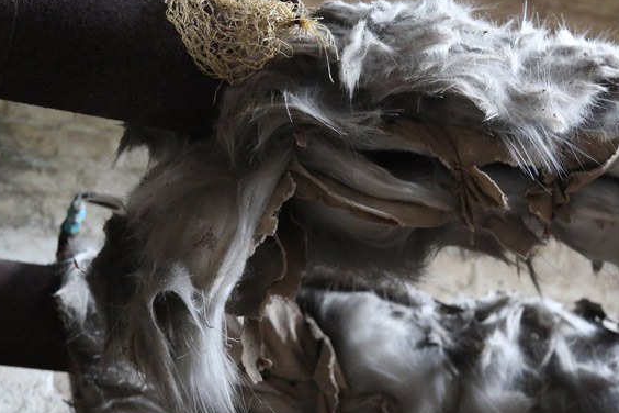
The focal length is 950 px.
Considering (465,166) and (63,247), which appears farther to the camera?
(63,247)

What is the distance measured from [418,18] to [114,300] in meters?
0.46

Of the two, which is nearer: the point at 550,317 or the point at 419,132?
the point at 419,132

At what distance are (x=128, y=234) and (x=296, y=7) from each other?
1.05 ft

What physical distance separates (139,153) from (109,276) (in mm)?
1243

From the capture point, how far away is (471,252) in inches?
48.8

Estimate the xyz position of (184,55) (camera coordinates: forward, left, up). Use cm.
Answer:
(104, 13, 16)

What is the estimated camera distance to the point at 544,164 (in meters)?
1.01

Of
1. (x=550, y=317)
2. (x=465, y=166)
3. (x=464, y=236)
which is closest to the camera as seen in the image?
(x=465, y=166)

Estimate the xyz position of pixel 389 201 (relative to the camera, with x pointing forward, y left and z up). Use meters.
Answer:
(1.04, -0.09, 0.01)

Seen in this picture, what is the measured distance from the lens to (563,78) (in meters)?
1.03

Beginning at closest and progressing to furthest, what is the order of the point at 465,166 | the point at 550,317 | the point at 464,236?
the point at 465,166, the point at 464,236, the point at 550,317

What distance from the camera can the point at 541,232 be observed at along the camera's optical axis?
44.0 inches

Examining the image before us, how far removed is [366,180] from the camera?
3.34 feet

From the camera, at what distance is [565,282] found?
2220 millimetres

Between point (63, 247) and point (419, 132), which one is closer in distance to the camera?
point (419, 132)

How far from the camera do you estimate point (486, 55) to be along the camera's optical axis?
3.31 ft

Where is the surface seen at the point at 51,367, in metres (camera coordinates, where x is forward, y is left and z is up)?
(1.30, 0.35, -0.22)

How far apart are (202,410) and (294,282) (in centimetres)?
18

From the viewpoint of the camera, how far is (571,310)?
5.32 ft

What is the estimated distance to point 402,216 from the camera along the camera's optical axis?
1.04 metres

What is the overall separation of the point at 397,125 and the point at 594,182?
24cm

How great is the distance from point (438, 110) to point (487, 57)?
0.25ft
